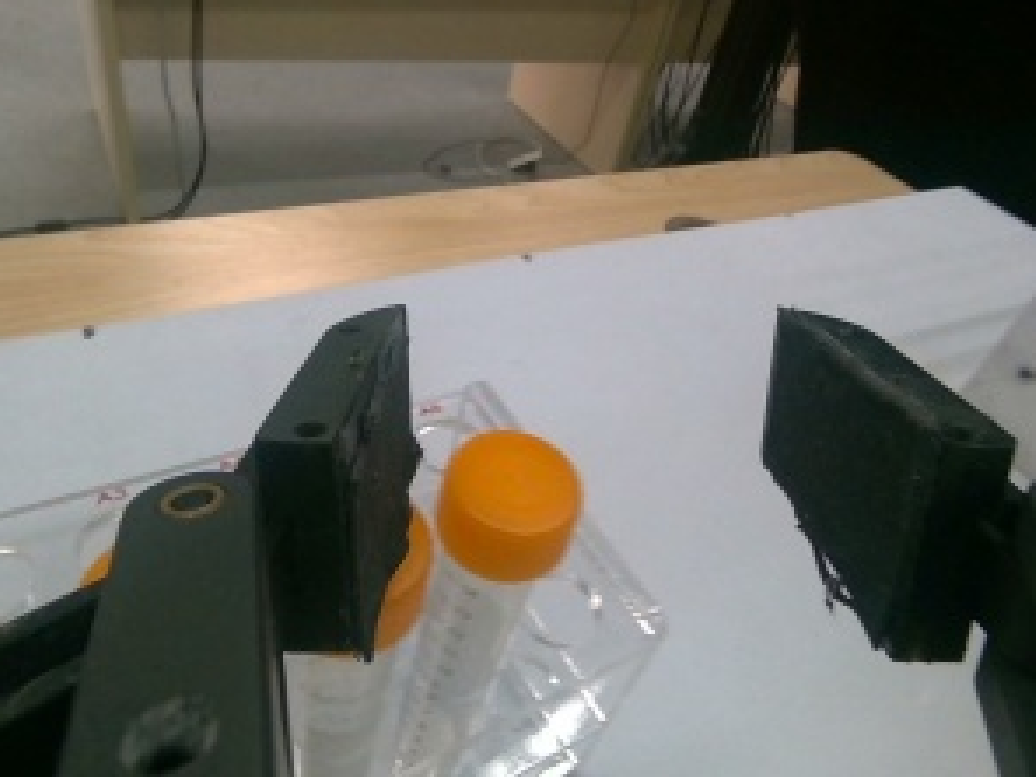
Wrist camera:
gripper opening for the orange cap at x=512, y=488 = 2 cm
